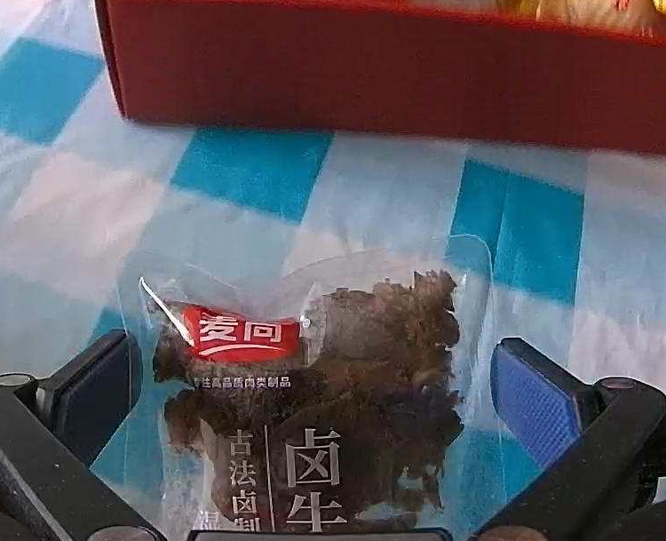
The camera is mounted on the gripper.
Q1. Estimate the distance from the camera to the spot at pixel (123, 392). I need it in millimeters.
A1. Roughly 131 mm from the viewpoint.

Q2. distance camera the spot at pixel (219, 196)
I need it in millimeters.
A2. Its depth is about 251 mm.

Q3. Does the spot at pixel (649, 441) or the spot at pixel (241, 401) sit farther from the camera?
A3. The spot at pixel (241, 401) lies farther out.

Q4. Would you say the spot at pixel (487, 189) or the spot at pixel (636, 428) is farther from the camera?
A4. It's the spot at pixel (487, 189).

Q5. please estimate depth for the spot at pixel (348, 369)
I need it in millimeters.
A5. Maybe 138 mm.

